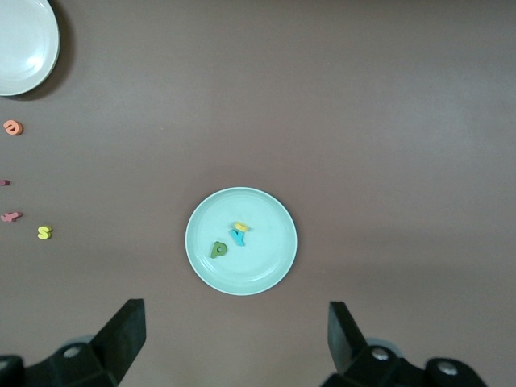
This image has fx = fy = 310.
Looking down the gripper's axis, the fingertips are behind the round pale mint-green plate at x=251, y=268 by 405 mm.
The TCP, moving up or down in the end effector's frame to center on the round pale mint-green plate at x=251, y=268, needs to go 124 mm down.
